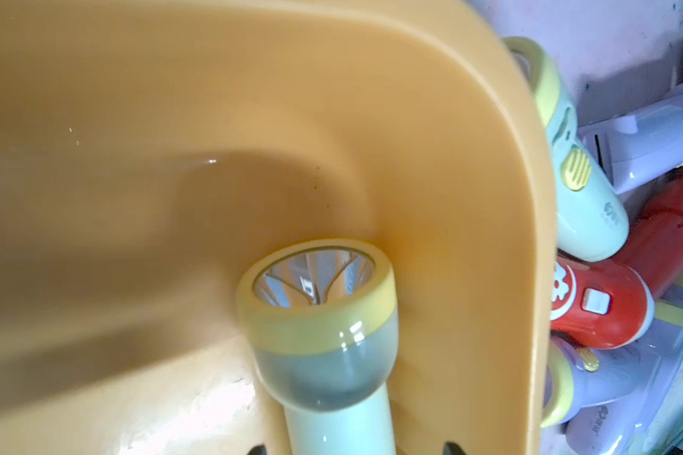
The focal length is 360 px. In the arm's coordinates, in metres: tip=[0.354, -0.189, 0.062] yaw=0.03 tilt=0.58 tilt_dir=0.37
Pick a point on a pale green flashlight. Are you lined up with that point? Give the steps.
Pale green flashlight: at (343, 435)
Going straight down, the gripper lands at: (287, 358)
Error right in the picture ≈ 0.004 m
Error up in the picture ≈ -0.007 m
Picture right, in the arm's axes = (cos(yaw), sin(yaw)) = (cos(0.03), sin(0.03)) = (1.000, 0.030)
Picture up, in the arm's axes = (-sin(yaw), cos(yaw)) = (-0.030, 1.000)
Move = error right · picture right + error up · picture up = 0.004 · (1.000, 0.030) + (-0.007) · (-0.030, 1.000) = (0.004, -0.007) m
New position = tip + move = (0.354, -0.189) + (0.004, -0.007) = (0.358, -0.196) m
Length of the move = √(0.004² + (-0.007)²) = 0.008 m
Lined up (within 0.02 m)? 0.008 < 0.02, so yes
